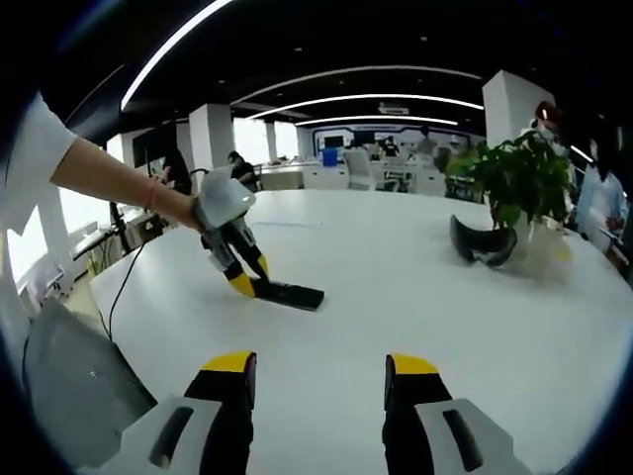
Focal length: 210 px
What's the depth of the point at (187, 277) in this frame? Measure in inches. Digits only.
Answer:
15.8
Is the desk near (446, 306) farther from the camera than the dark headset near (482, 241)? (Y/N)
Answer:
N
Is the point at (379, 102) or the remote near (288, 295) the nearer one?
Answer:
remote near (288, 295)
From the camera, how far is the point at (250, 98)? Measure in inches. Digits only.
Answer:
138.6
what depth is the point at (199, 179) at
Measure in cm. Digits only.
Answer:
354.4
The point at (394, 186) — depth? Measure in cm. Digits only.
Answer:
266.7
